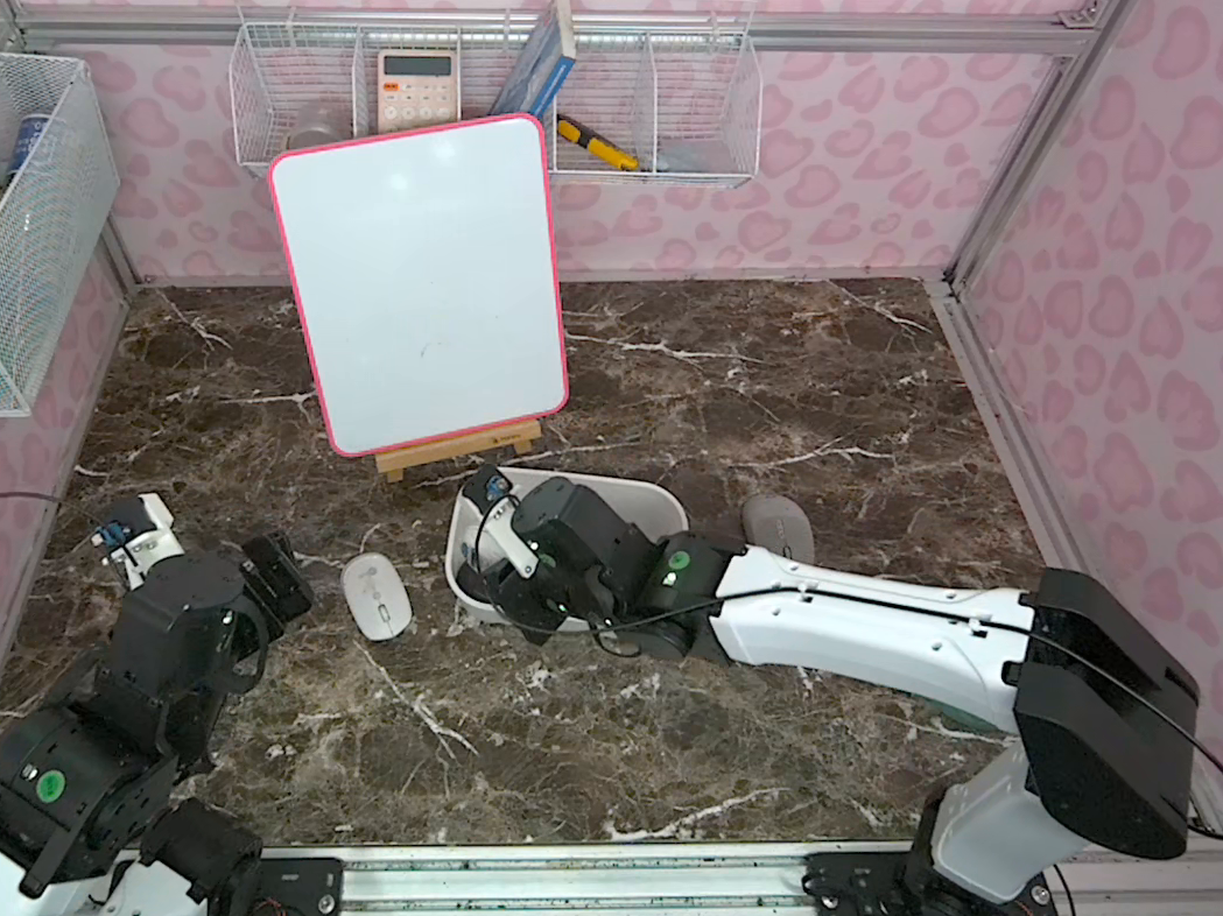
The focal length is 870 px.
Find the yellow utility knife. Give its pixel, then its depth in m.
(602, 148), 0.995 m
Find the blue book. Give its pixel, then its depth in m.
(541, 69), 0.892 m
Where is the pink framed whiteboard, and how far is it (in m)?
(414, 329), 0.956 m
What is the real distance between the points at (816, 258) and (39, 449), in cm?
107.1
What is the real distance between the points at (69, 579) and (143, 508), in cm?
41.1
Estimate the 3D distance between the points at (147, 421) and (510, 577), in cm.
58.9
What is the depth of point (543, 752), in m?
0.83
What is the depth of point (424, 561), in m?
0.96
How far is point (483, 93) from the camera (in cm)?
102.1
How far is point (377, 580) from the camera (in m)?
0.92
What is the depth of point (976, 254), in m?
1.22
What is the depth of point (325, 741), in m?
0.84
